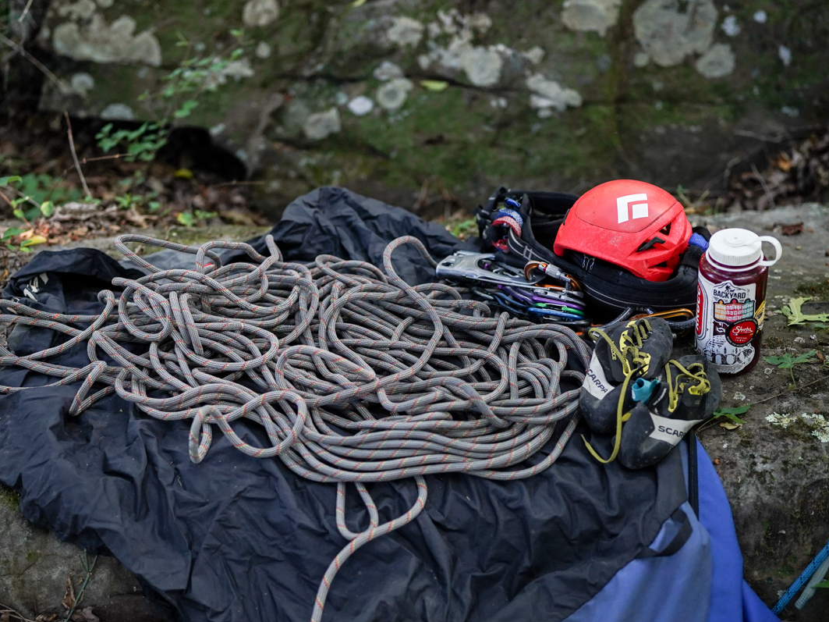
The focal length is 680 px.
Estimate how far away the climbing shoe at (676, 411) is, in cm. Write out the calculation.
Edge pixels: (619, 458), (713, 364)
True size parallel to the image plane ≈ 38.3 cm
Size in the image = √((713 − 619)² + (458 − 364)²) = 133 px
Depth = focal length × true size / size in the image = 680 × 38.3 / 133 = 195.8 cm
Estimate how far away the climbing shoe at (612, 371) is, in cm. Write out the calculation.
Edge pixels: (635, 321), (613, 433)
True size parallel to the image plane ≈ 34.3 cm
Size in the image = √((635 − 613)² + (433 − 321)²) = 114 px
Depth = focal length × true size / size in the image = 680 × 34.3 / 114 = 204.6 cm
